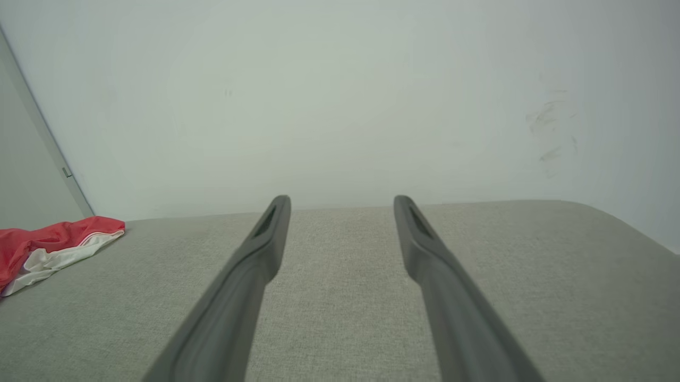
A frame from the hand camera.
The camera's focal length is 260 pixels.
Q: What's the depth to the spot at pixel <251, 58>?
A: 60.7 cm.
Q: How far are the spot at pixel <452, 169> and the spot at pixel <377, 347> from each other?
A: 51.4 cm.
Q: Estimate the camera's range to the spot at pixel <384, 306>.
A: 26.6 cm.
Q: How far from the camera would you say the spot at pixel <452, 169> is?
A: 63.7 cm.
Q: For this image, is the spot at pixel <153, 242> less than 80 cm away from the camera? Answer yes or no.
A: Yes.
